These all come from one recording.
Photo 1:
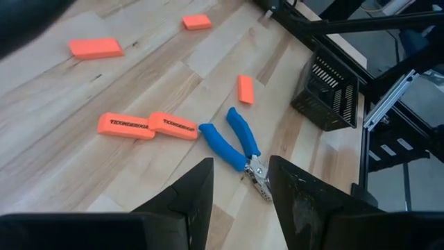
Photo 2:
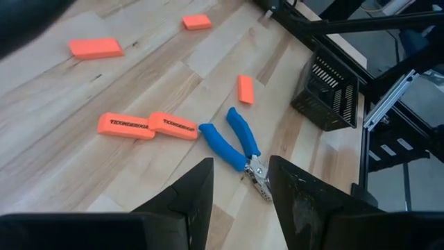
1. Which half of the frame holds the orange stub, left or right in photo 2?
left
